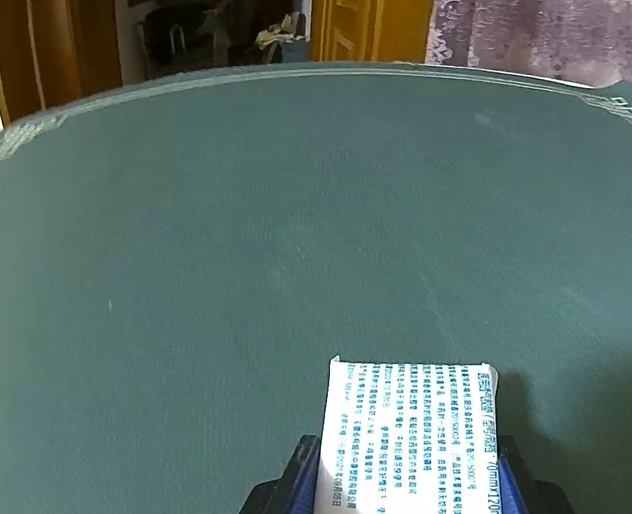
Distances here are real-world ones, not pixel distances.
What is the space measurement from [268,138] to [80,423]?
21.1cm

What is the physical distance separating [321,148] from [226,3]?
2.996m

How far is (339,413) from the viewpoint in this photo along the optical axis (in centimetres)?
11.1

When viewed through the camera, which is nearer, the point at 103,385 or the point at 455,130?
the point at 103,385

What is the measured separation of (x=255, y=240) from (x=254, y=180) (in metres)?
0.055

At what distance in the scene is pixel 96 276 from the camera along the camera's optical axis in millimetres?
188

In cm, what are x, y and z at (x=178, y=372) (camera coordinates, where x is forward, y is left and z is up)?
(14.7, 5.2, -4.0)

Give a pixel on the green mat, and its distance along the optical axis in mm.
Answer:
[262, 264], 189 mm

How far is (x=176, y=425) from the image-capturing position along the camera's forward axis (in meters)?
0.131

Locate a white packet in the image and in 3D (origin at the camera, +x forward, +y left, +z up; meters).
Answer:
(408, 480), at (0.092, -0.021, -0.054)

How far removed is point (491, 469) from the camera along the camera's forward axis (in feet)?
0.297

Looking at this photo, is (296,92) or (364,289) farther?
(296,92)

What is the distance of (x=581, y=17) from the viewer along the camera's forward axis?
0.428 m

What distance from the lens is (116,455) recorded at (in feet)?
0.402

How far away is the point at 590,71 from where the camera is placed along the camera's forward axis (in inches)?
18.32

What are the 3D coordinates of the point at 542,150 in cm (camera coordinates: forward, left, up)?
(28.8, -16.7, 8.9)

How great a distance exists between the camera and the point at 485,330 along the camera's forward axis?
6.22 inches

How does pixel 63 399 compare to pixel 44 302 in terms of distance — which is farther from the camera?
pixel 44 302

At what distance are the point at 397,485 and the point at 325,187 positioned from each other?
0.172 m
